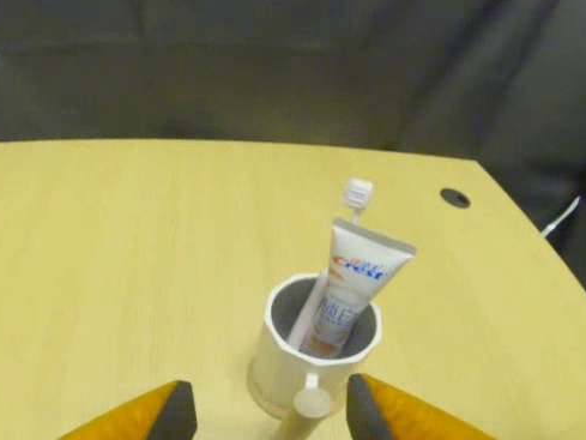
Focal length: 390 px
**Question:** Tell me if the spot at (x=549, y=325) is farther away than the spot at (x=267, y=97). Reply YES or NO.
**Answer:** NO

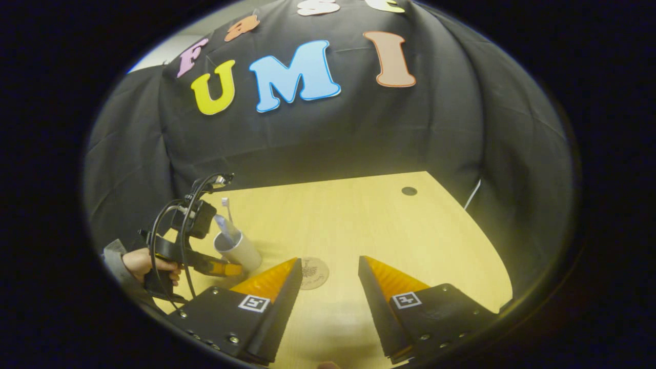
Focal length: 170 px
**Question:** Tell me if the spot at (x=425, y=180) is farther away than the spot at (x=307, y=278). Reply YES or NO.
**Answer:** YES

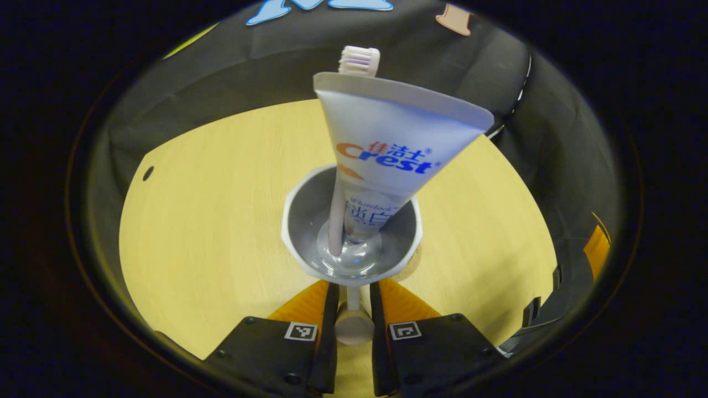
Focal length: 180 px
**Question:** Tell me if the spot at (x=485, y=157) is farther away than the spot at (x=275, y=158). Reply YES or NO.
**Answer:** YES

